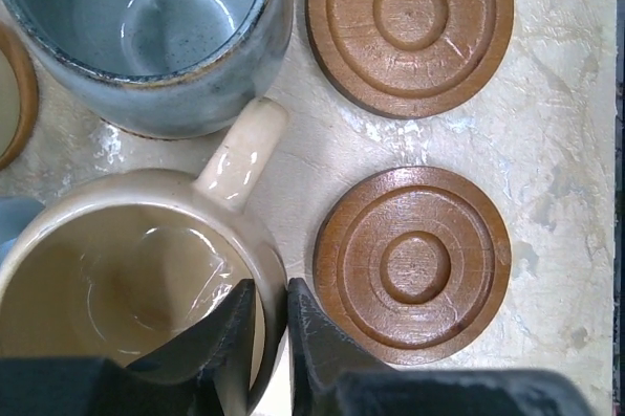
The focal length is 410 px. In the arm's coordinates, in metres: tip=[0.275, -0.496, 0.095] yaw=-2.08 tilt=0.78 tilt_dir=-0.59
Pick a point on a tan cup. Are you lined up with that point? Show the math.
Tan cup: at (112, 268)
Spot straight below the gripper: (272, 288)
Offset right in the picture: about -0.064 m
Offset up in the picture: about 0.003 m
Picture right, in the arm's axes = (cos(yaw), sin(yaw)) = (cos(-2.08), sin(-2.08)) = (-0.487, -0.873)
Picture up, in the arm's axes = (-sin(yaw), cos(yaw)) = (0.873, -0.487)
Move = offset right * picture right + offset up * picture up = -0.064 * (-0.487, -0.873) + 0.003 * (0.873, -0.487) = (0.034, 0.054) m
Target = tip + move = (0.275, -0.496) + (0.034, 0.054) = (0.309, -0.442) m
Distance to move = sqrt(0.034^2 + 0.054^2) = 0.064 m
Lined up (within 0.02 m)? 0.064 >= 0.02, so no
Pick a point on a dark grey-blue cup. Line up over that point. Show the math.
Dark grey-blue cup: at (153, 39)
Spot straight below the gripper: (272, 288)
Offset right in the picture: about -0.053 m
Offset up in the picture: about 0.107 m
Picture right, in the arm's axes = (cos(yaw), sin(yaw)) = (cos(-2.08), sin(-2.08)) = (-0.487, -0.873)
Picture up, in the arm's axes = (-sin(yaw), cos(yaw)) = (0.873, -0.487)
Move = offset right * picture right + offset up * picture up = -0.053 * (-0.487, -0.873) + 0.107 * (0.873, -0.487) = (0.119, -0.006) m
Target = tip + move = (0.275, -0.496) + (0.119, -0.006) = (0.394, -0.502) m
Distance to move = sqrt(0.119^2 + (-0.006)^2) = 0.119 m
Lined up already (within 0.02 m)? 0.119 >= 0.02, so no
